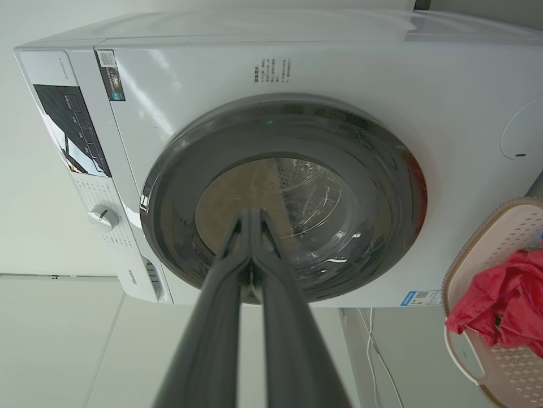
how far away is the white cabinet seen at (18, 339) from the camera in this shot
Use metres. Just the number. Answer: 1.281
how far away is the spot at (102, 332) from the camera in this shot
Use metres. Just the number. Answer: 1.375
how far away is the spot at (168, 326) from the camera in this shot
Use metres. Just the number. Answer: 1.432
